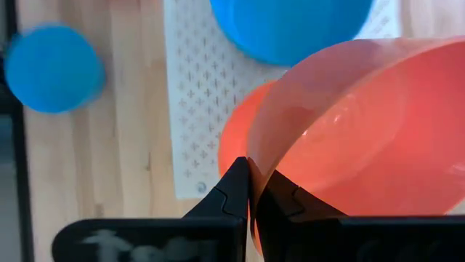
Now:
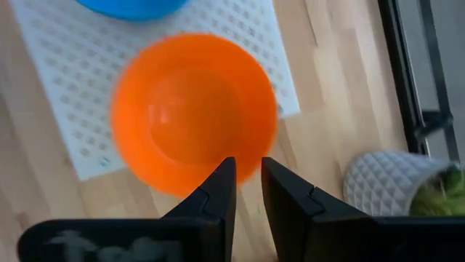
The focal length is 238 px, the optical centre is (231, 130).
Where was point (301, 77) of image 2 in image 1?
hidden
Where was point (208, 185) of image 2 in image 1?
on the gripper
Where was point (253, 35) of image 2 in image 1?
hidden
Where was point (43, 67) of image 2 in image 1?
[174, 88]
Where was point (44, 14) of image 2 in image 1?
[187, 43]
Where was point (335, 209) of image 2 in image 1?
on the gripper
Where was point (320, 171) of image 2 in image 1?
hidden
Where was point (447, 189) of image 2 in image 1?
out of view
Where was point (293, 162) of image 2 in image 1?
hidden
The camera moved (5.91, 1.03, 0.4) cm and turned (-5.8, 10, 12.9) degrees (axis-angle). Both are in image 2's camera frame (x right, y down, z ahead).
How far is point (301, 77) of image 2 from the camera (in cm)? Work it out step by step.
Same point in image 1: hidden, so can't triangulate
Depth by eye ≈ 37.9 cm
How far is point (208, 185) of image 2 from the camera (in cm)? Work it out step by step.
Same point in image 1: it moves with the camera, so can't triangulate
Depth by eye ≈ 7.6 cm
